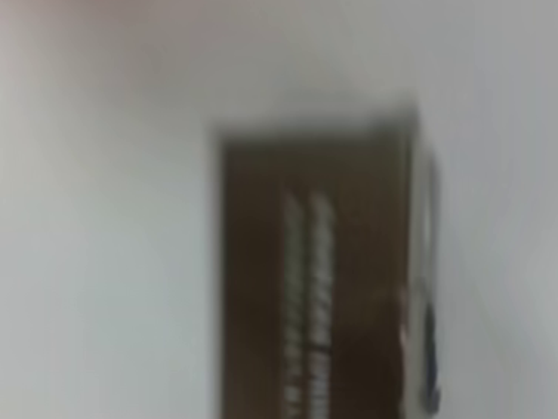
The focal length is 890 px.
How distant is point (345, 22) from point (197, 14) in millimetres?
36

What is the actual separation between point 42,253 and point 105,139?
0.033 m

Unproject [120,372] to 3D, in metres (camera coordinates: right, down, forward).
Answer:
(-0.039, 0.040, 0.220)

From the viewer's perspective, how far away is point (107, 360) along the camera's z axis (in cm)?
22.1

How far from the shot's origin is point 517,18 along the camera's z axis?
0.204 m

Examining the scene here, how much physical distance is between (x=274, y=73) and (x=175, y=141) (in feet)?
0.096

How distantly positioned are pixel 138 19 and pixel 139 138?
0.029 meters

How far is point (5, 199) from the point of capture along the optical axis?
0.227 m

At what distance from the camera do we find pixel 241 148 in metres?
0.145

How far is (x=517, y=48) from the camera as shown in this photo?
0.668 ft

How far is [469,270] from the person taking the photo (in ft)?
0.669

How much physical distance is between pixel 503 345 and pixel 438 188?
1.52 inches

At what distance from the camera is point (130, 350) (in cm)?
22.0

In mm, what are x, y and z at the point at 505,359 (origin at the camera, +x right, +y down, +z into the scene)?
(51, 34, 201)

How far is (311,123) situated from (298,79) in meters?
0.011

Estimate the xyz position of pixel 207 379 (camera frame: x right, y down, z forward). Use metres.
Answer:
(-0.017, 0.042, 0.215)

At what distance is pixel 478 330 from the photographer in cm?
20.3

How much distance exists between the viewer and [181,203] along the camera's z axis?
8.62 inches
